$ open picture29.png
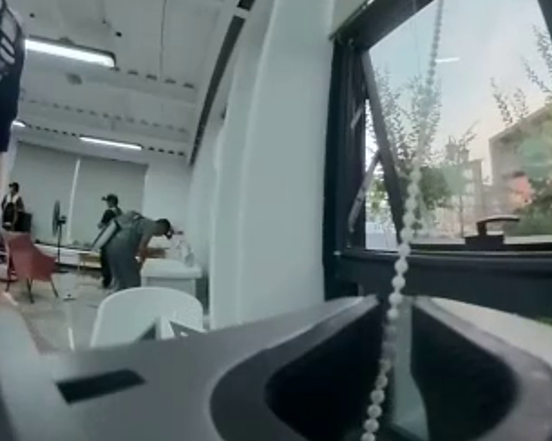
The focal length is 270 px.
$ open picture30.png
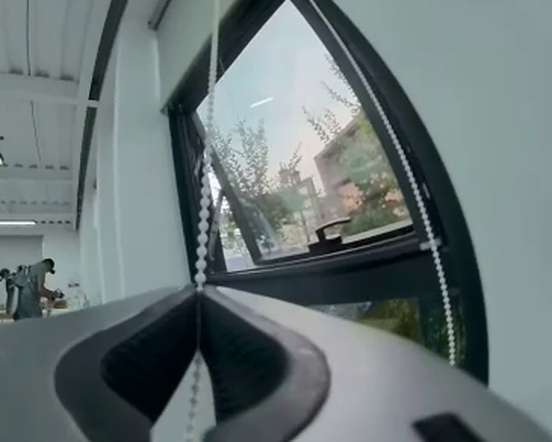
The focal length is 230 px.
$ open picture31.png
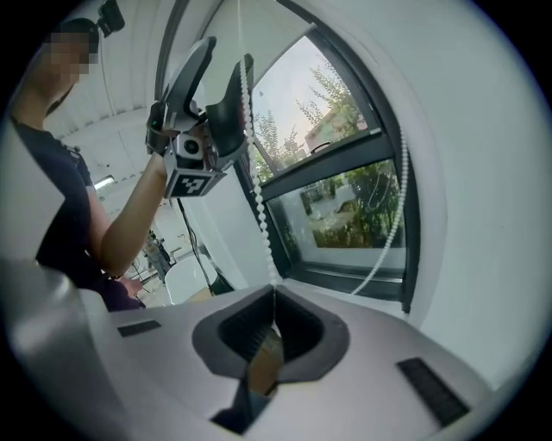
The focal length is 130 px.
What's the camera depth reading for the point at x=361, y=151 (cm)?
About 33.1 centimetres.
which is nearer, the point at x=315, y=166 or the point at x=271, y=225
The point at x=315, y=166.
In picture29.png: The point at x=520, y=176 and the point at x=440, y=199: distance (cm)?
About 24.9 centimetres.
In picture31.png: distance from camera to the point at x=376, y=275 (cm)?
About 54.5 centimetres.
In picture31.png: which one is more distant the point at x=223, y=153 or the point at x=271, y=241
The point at x=271, y=241.
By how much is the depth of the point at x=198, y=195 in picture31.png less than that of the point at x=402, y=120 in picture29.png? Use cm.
59.0 centimetres.
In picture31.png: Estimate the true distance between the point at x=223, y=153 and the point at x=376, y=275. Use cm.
About 79.2 centimetres.
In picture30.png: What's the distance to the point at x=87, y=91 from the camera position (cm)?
About 125.1 centimetres.
